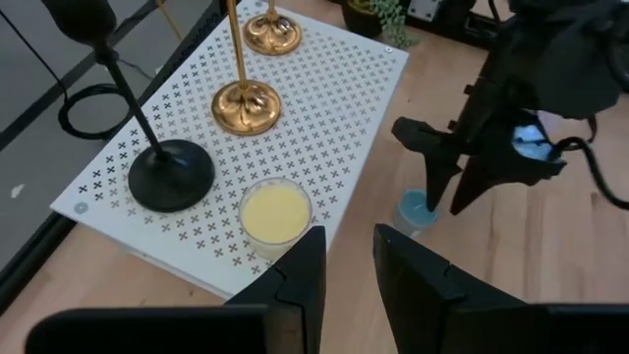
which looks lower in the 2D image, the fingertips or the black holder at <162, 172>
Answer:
The fingertips are lower in the 2D image.
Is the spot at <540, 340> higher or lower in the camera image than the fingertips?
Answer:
The spot at <540, 340> is lower in the camera image.
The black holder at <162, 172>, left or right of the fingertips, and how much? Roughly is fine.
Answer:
13 cm to the left, approximately.
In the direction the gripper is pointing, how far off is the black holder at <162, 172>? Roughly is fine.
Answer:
Estimated 14 cm.
